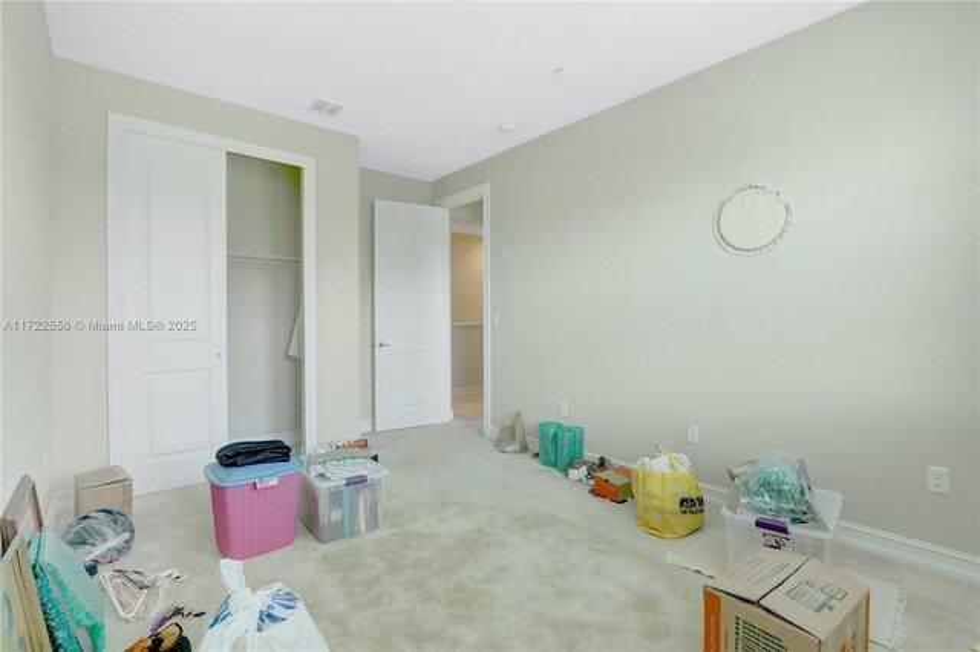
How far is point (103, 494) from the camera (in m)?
2.51
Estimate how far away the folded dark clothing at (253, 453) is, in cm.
229.3
